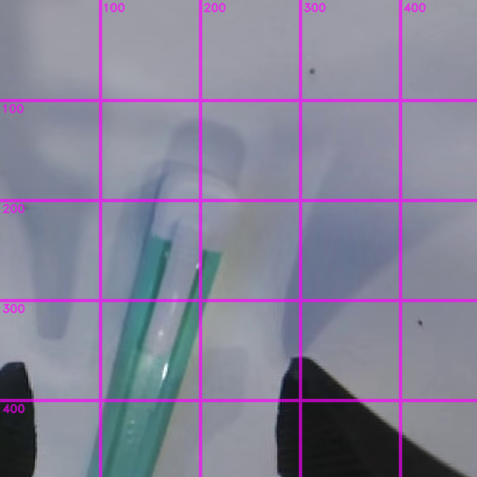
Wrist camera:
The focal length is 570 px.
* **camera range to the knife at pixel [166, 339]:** 11.5 centimeters
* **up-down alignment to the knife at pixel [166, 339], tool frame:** Up 1.0 centimeters
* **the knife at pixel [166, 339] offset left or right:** Right 0.3 centimeters
